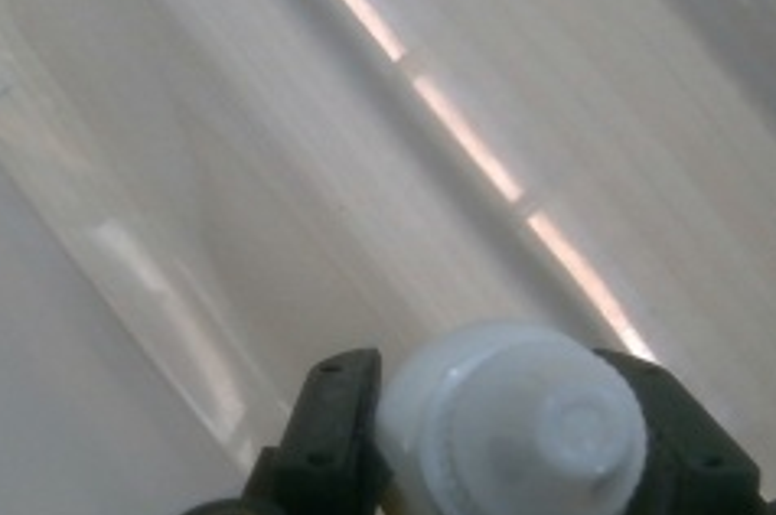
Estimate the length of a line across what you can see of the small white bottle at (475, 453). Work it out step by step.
True size ~ 3.0 cm
Edge pixels: (383, 453), (647, 453)
Size in pixels = 647 - 383 = 264 px
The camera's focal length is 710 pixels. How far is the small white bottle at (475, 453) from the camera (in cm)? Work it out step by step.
Depth = focal length * true size / size in pixels = 710 * 3.0 / 264 = 8.1 cm
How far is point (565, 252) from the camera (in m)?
0.179
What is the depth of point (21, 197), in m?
0.184
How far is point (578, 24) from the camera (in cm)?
17.9
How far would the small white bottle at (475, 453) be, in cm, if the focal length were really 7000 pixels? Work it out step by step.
Depth = focal length * true size / size in pixels = 7000 * 3.0 / 264 = 79.5 cm
